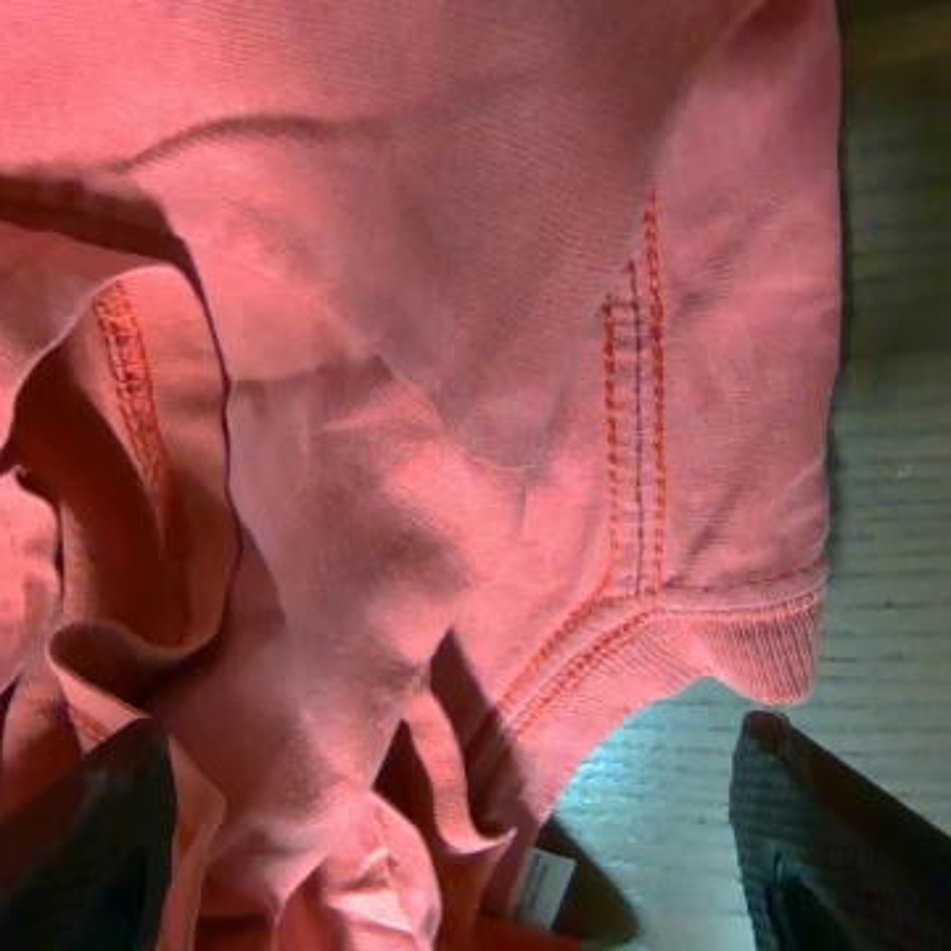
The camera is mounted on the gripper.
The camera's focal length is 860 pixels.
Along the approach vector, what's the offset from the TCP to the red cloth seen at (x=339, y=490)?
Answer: Close to 1.6 inches.
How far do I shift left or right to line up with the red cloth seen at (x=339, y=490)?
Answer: 0.6 inches left or so.
